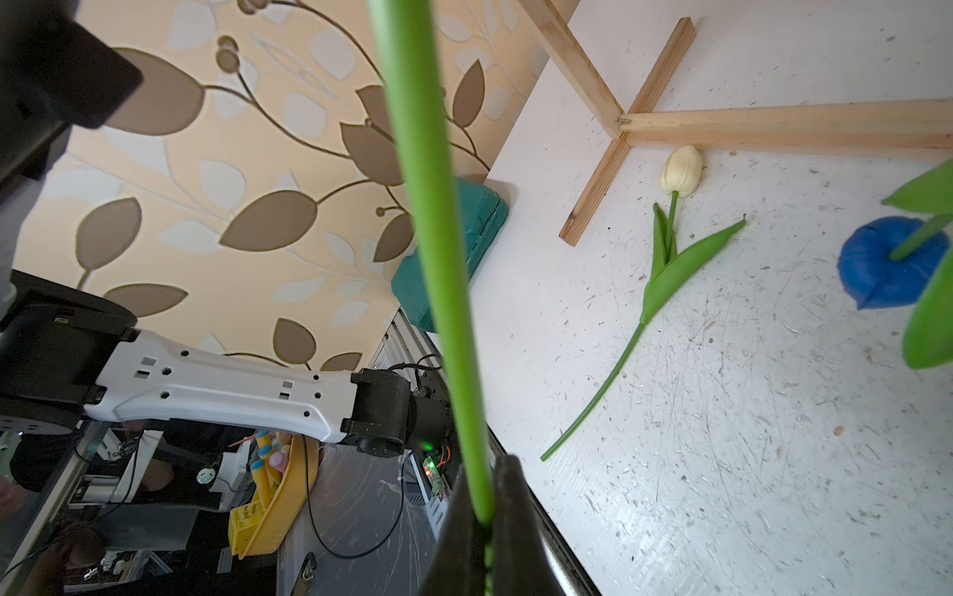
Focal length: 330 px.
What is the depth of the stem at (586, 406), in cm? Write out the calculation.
True span ≈ 15.3 cm
Opposite edges: (549, 457), (645, 327)
Apparent span = sqrt((645 - 549)^2 + (457 - 327)^2) = 162 px
Depth = focal length * true span / apparent span = 330 * 15.3 / 162 = 31.2 cm
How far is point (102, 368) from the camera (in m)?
0.273
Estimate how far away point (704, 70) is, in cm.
36.0
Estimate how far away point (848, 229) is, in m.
0.230
